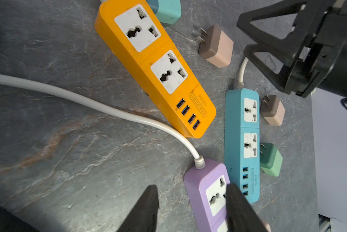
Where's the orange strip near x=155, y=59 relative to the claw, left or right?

left

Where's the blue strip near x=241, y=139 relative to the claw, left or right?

right

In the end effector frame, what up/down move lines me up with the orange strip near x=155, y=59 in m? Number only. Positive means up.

0.049

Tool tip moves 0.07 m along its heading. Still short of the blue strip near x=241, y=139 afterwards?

yes

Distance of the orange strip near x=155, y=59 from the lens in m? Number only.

0.165

